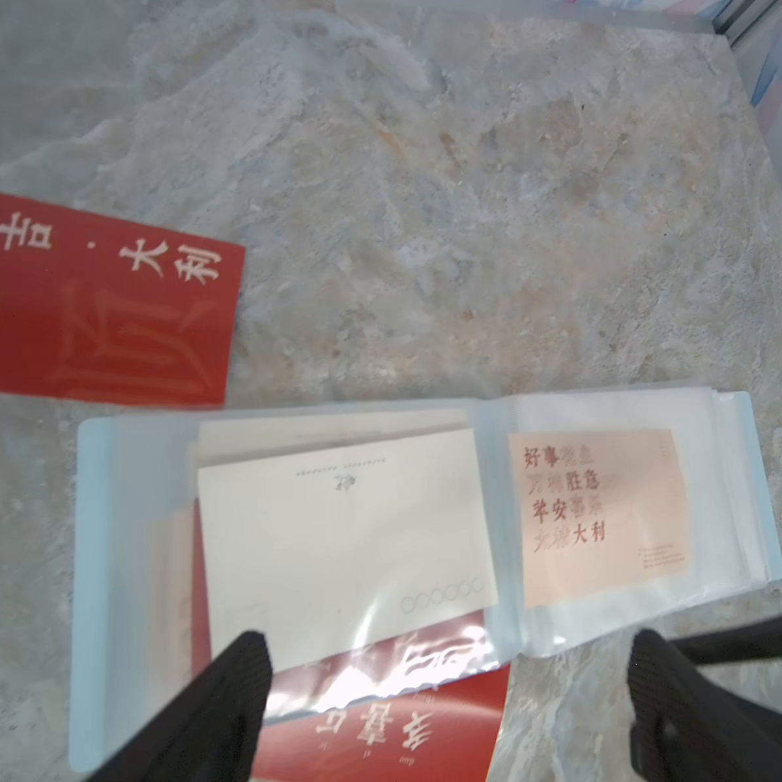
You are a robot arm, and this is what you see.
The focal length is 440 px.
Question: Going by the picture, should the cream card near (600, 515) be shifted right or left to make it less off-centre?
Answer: left

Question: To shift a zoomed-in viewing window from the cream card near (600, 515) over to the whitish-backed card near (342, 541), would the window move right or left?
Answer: left

